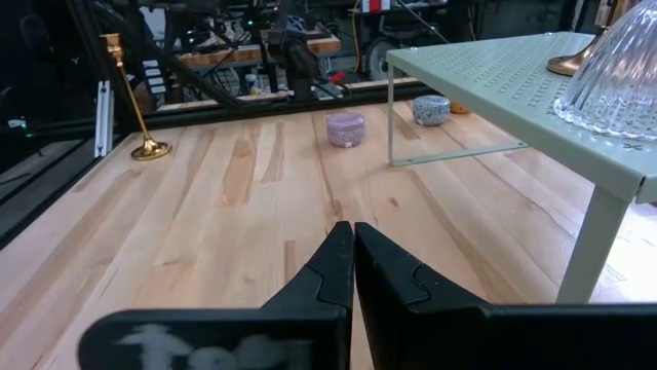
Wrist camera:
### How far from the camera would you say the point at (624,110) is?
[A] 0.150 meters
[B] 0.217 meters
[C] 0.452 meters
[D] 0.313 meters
A

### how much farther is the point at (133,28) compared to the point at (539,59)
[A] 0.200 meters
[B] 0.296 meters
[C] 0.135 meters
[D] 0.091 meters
B

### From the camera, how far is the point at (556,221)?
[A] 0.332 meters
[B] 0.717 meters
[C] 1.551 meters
A

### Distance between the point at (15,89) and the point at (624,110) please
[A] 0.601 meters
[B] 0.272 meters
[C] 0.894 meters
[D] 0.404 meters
C

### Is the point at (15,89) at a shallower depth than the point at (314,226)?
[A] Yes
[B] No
B

